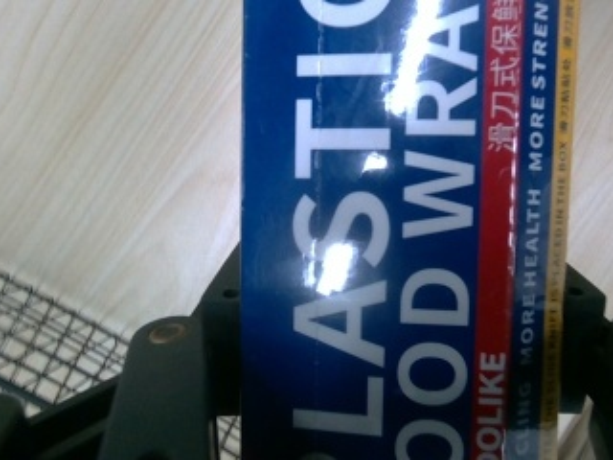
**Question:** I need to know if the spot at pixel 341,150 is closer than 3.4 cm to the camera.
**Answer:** No.

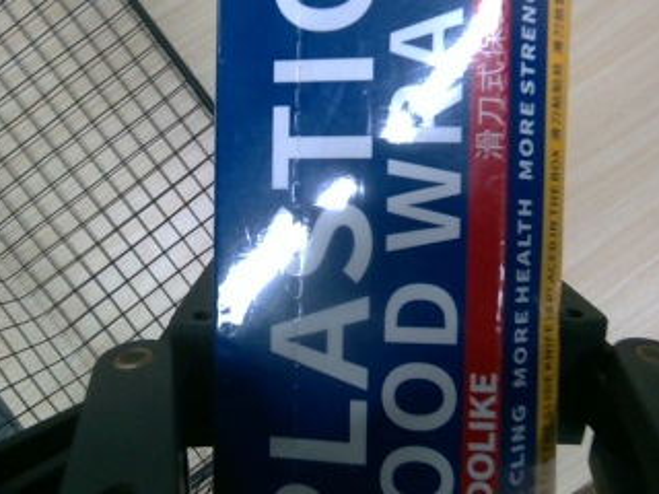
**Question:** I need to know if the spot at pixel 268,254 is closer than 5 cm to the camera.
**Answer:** No.

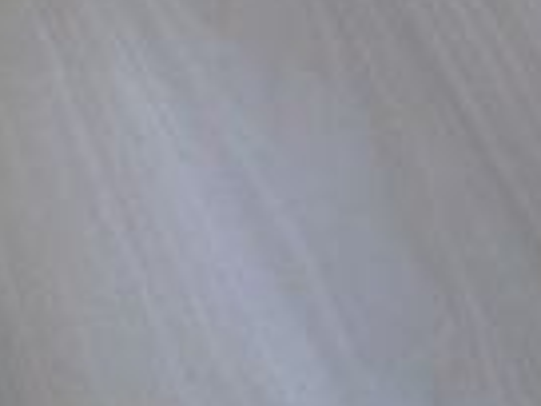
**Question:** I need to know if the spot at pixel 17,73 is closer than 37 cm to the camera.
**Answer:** Yes.

